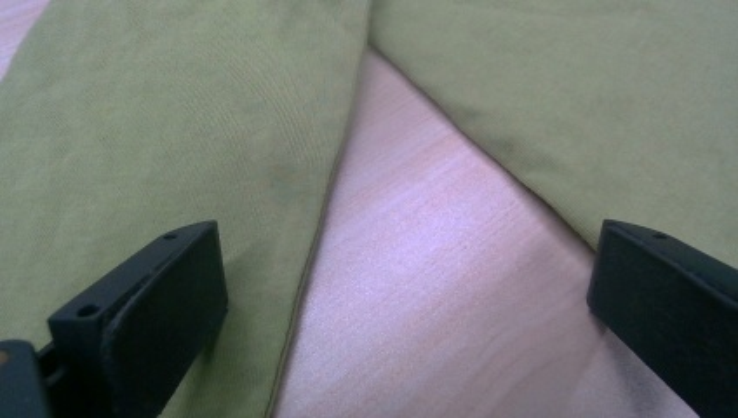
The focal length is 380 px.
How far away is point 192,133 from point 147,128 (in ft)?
0.053

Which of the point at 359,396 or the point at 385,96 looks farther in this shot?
the point at 385,96

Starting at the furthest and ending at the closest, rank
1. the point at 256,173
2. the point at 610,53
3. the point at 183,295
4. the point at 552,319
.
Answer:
the point at 610,53
the point at 256,173
the point at 552,319
the point at 183,295

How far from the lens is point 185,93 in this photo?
0.133 m

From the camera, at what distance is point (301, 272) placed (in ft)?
0.340

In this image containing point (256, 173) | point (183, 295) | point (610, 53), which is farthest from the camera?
point (610, 53)

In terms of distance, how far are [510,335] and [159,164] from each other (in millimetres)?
116

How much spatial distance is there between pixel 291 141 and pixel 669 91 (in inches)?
5.17

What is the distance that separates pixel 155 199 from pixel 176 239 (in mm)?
47

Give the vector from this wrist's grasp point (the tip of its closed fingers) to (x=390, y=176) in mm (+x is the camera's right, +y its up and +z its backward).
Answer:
(-3, 18, -4)

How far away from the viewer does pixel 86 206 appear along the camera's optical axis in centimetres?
11.3

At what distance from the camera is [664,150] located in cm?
11.9

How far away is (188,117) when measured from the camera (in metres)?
0.128

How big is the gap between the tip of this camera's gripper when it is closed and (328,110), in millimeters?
50

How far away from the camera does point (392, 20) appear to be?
14.9 centimetres

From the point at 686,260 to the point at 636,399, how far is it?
4.6 cm

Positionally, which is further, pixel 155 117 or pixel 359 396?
pixel 155 117

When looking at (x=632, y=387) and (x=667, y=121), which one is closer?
(x=632, y=387)

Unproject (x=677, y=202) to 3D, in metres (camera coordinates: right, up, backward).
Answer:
(0.092, 0.002, -0.111)

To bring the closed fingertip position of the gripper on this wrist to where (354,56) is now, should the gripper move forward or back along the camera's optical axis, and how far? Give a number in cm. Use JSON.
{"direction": "forward", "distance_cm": 2.7}

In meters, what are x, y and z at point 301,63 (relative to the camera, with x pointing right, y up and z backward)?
(-0.025, 0.054, -0.139)

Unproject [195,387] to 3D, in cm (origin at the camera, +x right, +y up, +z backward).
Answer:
(-3.8, -3.9, -8.3)

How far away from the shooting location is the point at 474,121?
126 millimetres

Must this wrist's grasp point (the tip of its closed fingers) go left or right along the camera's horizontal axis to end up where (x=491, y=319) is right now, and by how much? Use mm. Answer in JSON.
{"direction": "right", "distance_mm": 22}

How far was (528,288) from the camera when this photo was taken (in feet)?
0.332

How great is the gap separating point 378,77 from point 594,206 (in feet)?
0.270

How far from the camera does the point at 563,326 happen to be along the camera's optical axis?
0.096 meters
